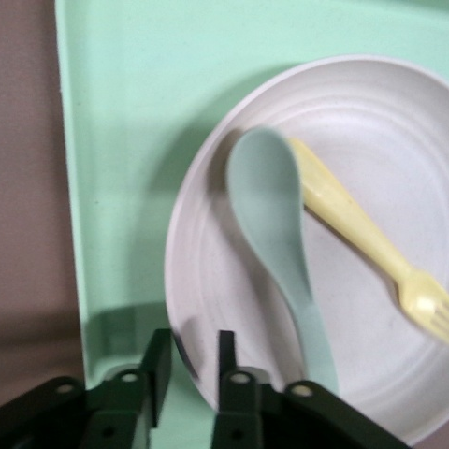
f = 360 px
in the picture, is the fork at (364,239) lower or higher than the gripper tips Higher.
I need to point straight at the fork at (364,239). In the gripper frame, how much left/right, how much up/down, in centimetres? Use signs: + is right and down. 8.5, -5.4
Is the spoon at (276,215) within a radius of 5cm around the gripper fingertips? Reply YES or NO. NO.
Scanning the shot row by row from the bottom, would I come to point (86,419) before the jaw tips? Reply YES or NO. YES.
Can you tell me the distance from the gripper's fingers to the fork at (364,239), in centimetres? 10.4
